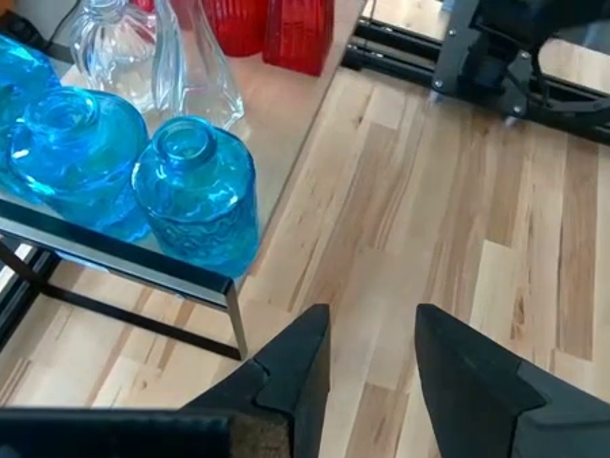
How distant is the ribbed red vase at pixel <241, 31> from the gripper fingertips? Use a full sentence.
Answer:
The fingertips are 328 millimeters from the ribbed red vase at pixel <241, 31>.
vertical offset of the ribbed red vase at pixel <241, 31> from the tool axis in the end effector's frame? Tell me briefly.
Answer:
Move 100 millimeters up.
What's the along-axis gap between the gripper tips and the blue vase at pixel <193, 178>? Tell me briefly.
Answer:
Approximately 110 millimeters.
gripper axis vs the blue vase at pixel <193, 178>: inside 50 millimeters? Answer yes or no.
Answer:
No.
